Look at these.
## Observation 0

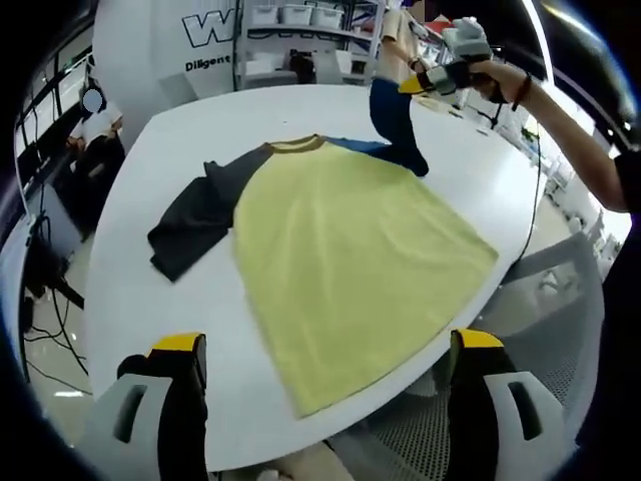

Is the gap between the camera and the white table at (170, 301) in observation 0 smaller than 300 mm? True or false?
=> True.
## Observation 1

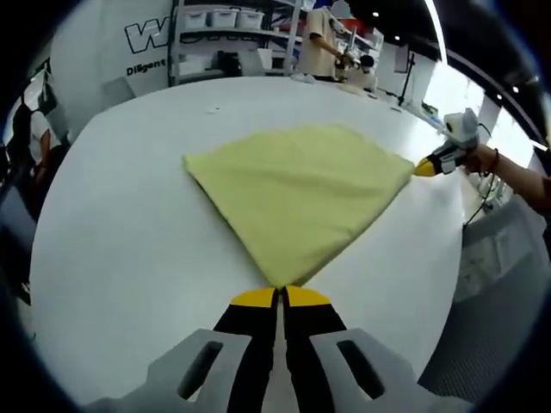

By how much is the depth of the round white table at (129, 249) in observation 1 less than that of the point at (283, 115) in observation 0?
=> 413 mm.
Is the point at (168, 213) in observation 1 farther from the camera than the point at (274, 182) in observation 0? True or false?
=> False.
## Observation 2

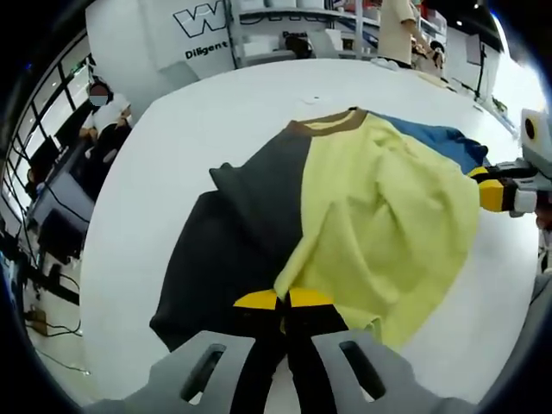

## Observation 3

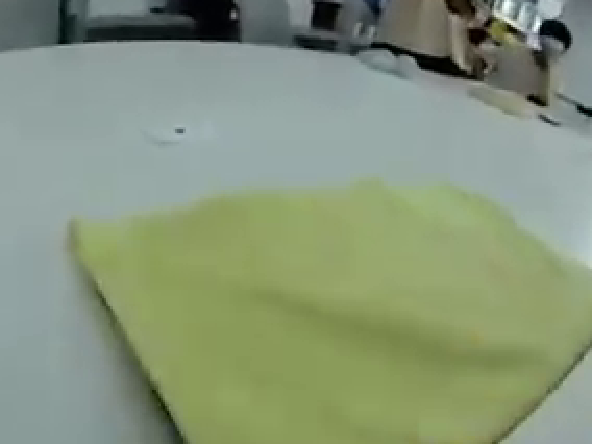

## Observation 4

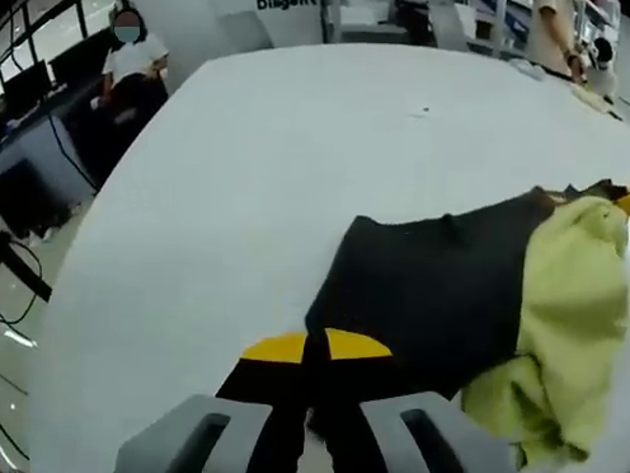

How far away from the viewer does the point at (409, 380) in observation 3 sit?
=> 188 mm.
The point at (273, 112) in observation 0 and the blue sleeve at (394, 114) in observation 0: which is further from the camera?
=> The point at (273, 112) in observation 0.
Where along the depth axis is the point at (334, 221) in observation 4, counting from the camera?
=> 225 mm.
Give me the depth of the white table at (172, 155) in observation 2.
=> 248 mm.
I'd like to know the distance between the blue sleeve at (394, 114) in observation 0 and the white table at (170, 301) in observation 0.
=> 445 mm.
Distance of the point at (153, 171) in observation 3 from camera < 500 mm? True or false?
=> True.
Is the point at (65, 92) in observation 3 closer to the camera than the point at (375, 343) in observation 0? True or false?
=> False.
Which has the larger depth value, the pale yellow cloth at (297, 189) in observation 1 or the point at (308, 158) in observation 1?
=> The point at (308, 158) in observation 1.
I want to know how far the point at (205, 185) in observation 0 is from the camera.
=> 297 mm.
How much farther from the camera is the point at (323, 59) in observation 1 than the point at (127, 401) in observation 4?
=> 972 mm.
